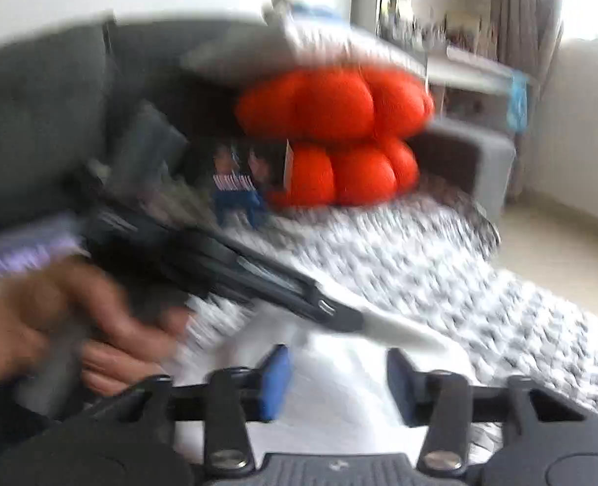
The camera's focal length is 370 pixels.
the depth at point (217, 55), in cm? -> 64.8 cm
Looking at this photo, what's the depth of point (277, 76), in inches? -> 24.0 in
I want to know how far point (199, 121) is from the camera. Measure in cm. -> 78.0 cm
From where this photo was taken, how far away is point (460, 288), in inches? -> 15.4 in
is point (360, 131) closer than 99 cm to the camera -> Yes
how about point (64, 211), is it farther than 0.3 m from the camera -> Yes
